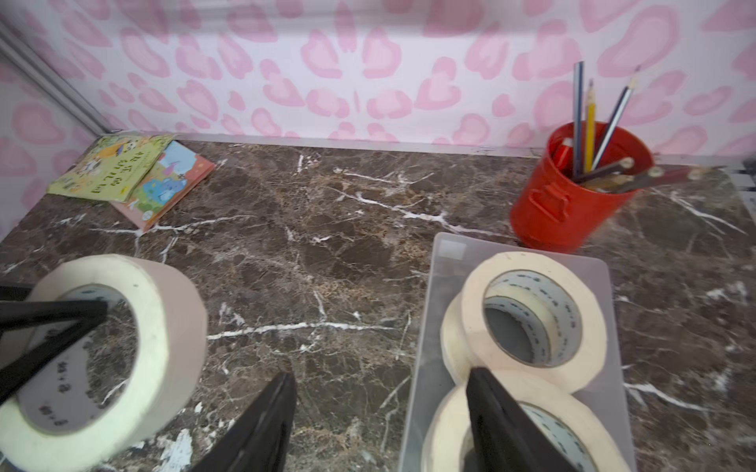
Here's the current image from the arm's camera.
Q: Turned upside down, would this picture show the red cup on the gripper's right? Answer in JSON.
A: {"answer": "no"}
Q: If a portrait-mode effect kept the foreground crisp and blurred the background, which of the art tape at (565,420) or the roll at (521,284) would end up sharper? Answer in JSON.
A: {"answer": "the art tape"}
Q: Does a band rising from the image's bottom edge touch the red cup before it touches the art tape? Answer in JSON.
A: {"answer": "no"}
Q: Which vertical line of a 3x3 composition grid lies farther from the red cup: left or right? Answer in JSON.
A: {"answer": "left"}
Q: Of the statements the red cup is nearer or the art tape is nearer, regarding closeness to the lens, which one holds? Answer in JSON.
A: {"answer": "the art tape is nearer"}
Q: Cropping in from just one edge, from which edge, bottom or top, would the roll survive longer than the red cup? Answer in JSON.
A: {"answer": "top"}
